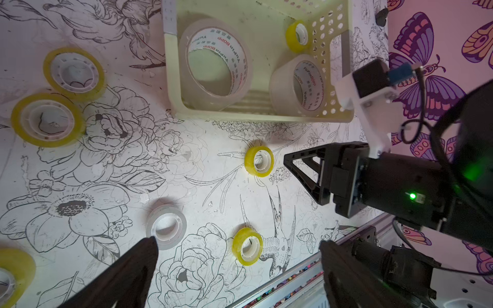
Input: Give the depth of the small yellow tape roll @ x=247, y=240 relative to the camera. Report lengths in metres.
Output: In this image, the depth of the small yellow tape roll @ x=247, y=240 is roughly 0.288 metres.
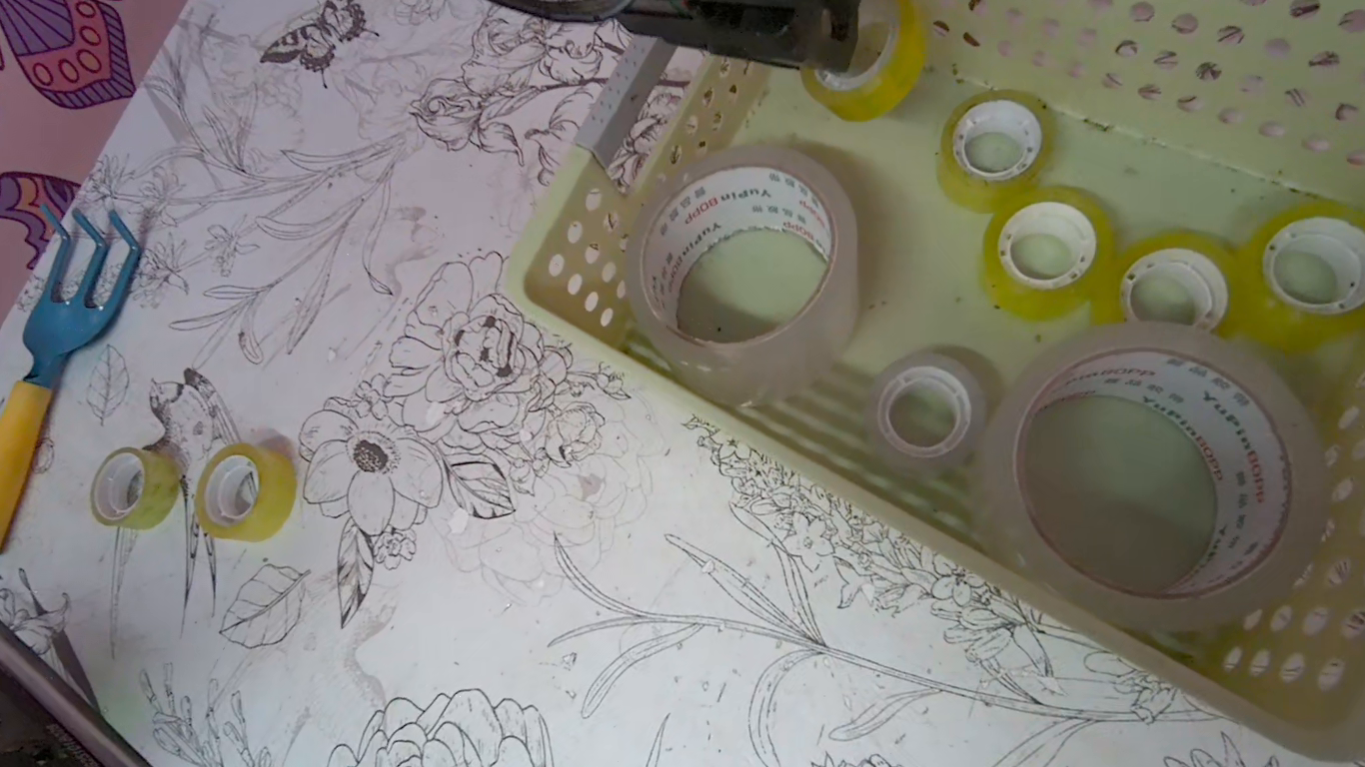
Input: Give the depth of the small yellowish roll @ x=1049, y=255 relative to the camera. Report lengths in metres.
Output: In this image, the depth of the small yellowish roll @ x=1049, y=255 is roughly 0.286 metres.
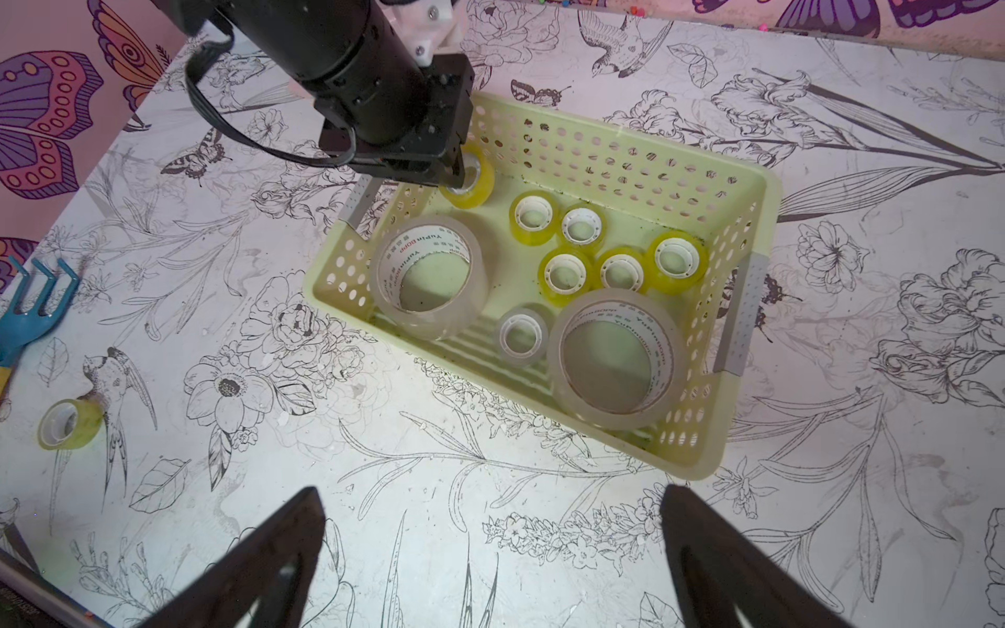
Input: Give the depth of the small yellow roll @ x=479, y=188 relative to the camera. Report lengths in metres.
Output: In this image, the depth of the small yellow roll @ x=479, y=188 is roughly 0.314 metres.
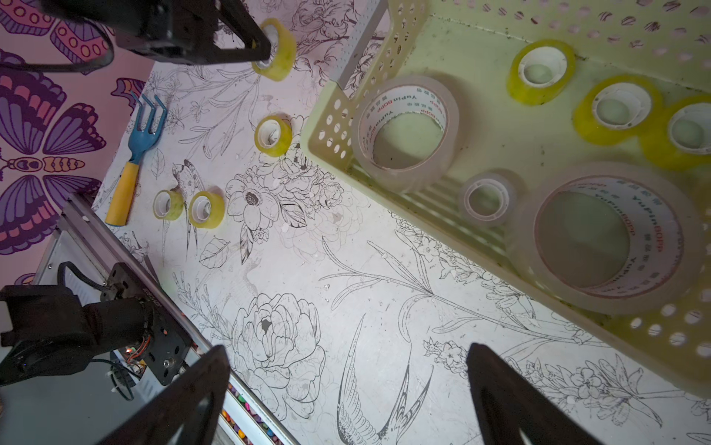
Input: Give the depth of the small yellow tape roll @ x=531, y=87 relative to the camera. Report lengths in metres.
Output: In this image, the depth of the small yellow tape roll @ x=531, y=87 is roughly 0.219 metres.
